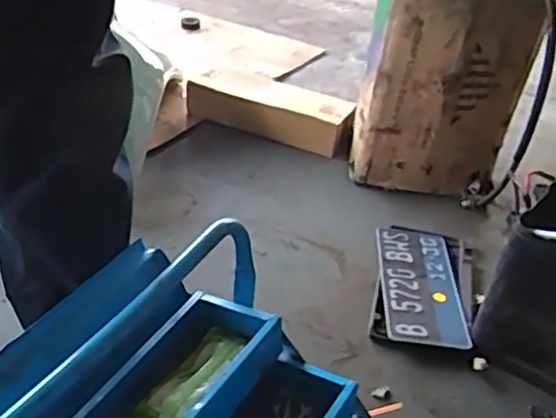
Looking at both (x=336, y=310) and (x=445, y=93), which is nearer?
(x=336, y=310)

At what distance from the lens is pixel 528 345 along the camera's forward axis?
0.813 metres

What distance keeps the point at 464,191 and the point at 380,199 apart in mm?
153

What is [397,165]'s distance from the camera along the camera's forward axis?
1187 mm

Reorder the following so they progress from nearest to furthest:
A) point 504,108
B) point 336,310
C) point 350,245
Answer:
point 336,310 → point 350,245 → point 504,108

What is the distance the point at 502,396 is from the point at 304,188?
0.562m

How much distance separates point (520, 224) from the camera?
2.548 ft

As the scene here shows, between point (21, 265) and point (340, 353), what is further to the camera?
point (340, 353)

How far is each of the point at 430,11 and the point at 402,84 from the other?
4.52 inches

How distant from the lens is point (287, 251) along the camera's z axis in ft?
3.379

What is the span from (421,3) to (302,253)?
42.4 cm

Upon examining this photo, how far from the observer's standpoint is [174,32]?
1.898 m

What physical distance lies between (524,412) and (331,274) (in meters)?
0.339

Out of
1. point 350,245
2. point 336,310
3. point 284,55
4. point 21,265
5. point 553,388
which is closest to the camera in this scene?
point 21,265

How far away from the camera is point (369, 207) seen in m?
1.172

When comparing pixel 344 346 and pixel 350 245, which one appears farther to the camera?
pixel 350 245

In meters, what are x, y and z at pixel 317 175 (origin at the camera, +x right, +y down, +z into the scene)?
(0.074, -0.058, 1.262)

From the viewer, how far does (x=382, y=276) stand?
960mm

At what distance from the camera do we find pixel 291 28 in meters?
1.972

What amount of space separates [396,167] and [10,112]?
80.8 cm

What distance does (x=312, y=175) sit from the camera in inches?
49.62

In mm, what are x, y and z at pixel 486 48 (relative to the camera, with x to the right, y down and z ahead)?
(328, -246, 1097)

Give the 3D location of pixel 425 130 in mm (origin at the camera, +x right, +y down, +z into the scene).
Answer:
(250, -125, 1145)
